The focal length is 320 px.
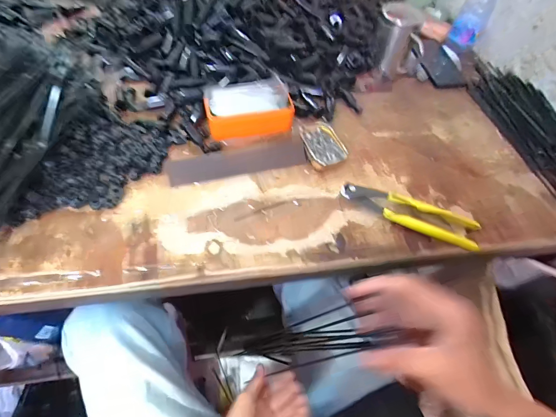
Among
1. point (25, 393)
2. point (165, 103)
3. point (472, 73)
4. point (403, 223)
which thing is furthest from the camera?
point (25, 393)

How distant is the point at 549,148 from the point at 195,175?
25.29 inches

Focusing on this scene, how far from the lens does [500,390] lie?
0.821ft

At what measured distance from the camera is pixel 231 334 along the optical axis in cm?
116.0

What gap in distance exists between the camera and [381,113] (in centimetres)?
63.1

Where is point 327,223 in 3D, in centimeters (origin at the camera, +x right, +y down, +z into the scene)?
(7.3, 2.3, 46.8)

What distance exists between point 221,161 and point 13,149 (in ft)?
0.919

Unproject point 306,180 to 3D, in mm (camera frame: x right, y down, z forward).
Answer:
(47, -46, 516)

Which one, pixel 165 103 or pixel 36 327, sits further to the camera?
pixel 36 327

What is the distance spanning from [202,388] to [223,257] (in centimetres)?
69.6

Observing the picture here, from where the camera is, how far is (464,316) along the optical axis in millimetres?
244

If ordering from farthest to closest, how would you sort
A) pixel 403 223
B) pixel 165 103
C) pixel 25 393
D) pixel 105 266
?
pixel 25 393 → pixel 165 103 → pixel 403 223 → pixel 105 266

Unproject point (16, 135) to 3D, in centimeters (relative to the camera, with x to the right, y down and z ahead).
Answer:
(-35.6, -10.0, 43.2)

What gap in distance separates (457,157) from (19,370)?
118.4cm

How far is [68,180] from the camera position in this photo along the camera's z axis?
458 mm

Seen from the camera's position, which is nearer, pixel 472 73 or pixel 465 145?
pixel 465 145

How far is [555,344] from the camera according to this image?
0.620 meters

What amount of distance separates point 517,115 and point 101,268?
2.604 ft

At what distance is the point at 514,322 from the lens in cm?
71.3

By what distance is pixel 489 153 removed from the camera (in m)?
0.602

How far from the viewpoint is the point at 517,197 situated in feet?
1.746

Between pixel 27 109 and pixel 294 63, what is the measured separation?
1.487ft
